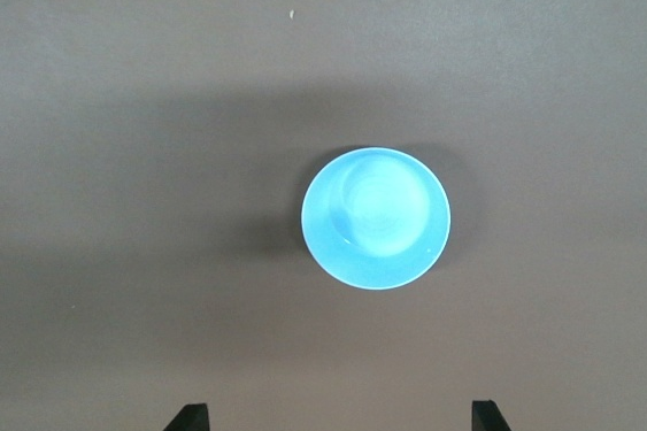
Q1. What's the minimum gripper opening that fits around the light blue plastic bowl? Reply in plain English.
A1. Measured across, the light blue plastic bowl comes to 12.2 cm.

